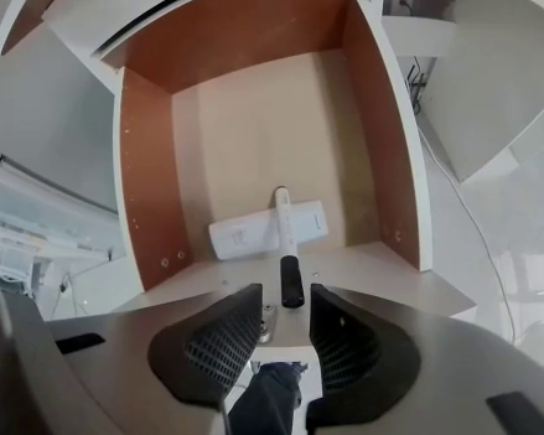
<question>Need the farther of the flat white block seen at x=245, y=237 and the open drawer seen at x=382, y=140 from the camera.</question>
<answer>the flat white block</answer>
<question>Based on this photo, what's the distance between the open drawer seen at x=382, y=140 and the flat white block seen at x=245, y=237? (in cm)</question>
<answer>roughly 18.7 centimeters</answer>
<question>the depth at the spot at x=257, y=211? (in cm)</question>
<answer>roughly 23.9 centimeters</answer>
